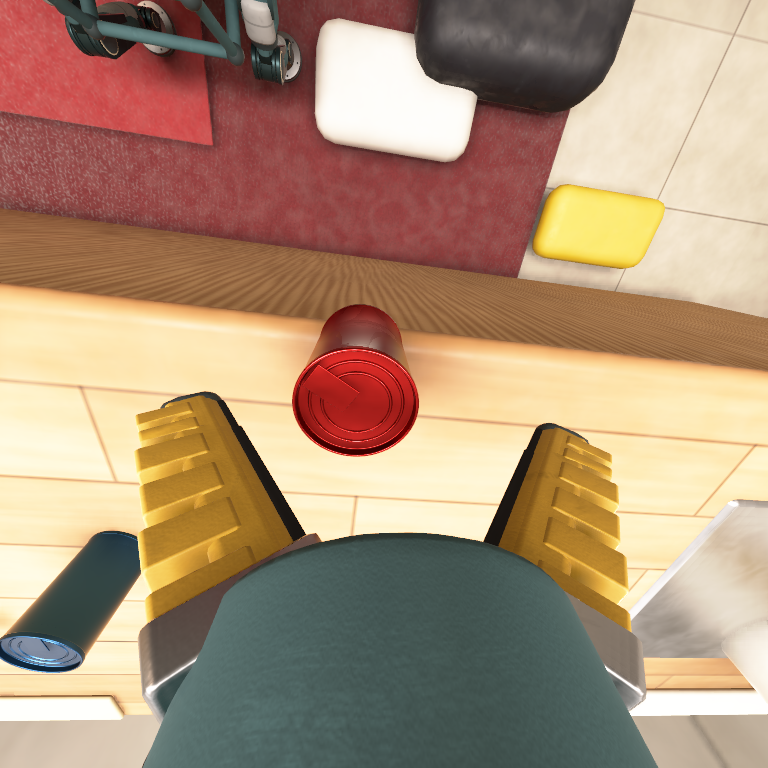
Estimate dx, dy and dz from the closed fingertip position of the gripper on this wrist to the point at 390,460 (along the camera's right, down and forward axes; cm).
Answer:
(0.7, 4.9, 16.1)

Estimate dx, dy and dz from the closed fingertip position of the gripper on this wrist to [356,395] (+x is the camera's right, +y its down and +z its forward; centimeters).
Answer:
(-1.3, -1.7, 2.7)

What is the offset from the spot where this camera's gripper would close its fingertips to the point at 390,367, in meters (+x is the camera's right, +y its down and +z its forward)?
(0.004, -0.030, 0.024)

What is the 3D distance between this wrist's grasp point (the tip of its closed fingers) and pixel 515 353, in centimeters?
16.6

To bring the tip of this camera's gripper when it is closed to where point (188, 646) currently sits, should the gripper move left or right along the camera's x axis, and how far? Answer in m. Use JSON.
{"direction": "left", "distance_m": 0.026}

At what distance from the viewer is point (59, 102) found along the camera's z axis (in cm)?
82.7

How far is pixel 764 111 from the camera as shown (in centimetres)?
92.8

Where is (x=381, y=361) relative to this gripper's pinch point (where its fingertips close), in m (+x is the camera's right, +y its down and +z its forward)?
(0.000, -0.033, 0.022)

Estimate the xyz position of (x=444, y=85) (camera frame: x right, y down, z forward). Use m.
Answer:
(0.159, -0.783, 0.780)

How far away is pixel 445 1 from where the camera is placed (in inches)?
25.52

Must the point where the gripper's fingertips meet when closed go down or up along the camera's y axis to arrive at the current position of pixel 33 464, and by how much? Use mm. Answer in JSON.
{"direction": "down", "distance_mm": 49}

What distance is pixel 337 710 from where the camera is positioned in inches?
1.08

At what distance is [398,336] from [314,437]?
0.274ft

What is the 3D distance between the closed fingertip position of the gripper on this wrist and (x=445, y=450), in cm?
17.3

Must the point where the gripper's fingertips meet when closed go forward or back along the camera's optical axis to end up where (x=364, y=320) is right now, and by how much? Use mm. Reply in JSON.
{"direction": "forward", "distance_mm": 59}

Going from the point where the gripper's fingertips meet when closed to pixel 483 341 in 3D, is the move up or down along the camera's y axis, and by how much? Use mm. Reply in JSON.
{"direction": "up", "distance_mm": 56}

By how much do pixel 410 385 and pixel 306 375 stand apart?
0.050m

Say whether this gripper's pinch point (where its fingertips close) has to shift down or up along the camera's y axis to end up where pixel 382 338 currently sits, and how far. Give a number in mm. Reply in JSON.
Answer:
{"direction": "up", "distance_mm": 46}

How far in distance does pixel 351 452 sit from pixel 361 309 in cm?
9.5

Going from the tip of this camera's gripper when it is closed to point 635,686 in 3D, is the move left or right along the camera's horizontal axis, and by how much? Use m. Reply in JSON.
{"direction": "right", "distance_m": 0.037}
